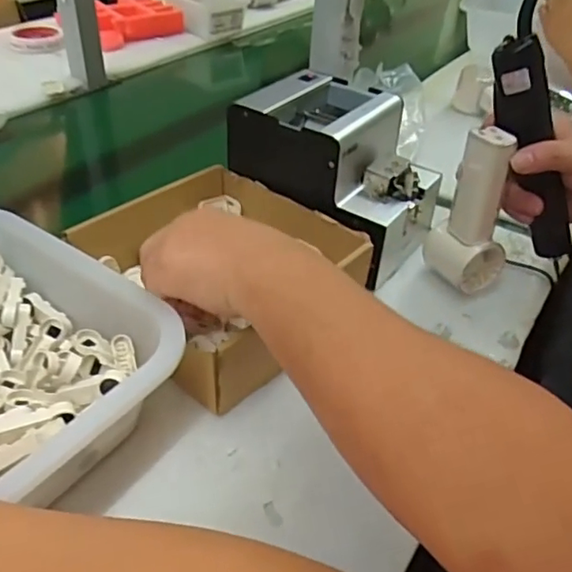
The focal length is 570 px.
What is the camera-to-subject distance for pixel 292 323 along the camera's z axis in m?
0.32

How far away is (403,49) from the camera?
2.06 metres

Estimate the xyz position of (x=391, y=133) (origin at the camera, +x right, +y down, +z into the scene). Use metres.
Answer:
(0.106, -0.154, 0.573)

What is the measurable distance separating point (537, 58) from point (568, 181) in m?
0.11

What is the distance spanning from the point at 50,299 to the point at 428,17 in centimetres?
197.5

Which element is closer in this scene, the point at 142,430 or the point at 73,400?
the point at 73,400

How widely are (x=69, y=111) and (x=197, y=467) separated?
714mm

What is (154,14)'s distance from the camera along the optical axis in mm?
1076

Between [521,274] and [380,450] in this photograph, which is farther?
[521,274]

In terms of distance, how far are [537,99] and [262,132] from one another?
23.6 cm

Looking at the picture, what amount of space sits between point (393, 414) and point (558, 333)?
19.57 inches

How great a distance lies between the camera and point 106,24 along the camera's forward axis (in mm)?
1044

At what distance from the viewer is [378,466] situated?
0.28m

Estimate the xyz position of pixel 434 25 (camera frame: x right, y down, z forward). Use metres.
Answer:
(0.538, -0.945, 2.063)

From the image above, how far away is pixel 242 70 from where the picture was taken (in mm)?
1182

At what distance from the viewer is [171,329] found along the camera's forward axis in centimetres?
37.5

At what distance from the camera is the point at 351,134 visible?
1.640 feet

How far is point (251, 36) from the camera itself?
1327mm

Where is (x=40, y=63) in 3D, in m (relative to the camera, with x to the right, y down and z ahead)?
(-0.425, -0.385, 0.984)

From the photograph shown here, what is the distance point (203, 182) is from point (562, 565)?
1.473 ft

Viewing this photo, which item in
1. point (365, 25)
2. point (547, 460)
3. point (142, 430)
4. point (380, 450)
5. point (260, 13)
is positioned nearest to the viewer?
point (547, 460)

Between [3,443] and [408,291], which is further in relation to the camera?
[408,291]

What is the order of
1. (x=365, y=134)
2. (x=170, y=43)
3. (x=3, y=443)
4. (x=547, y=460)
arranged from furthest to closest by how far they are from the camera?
(x=170, y=43) → (x=365, y=134) → (x=3, y=443) → (x=547, y=460)
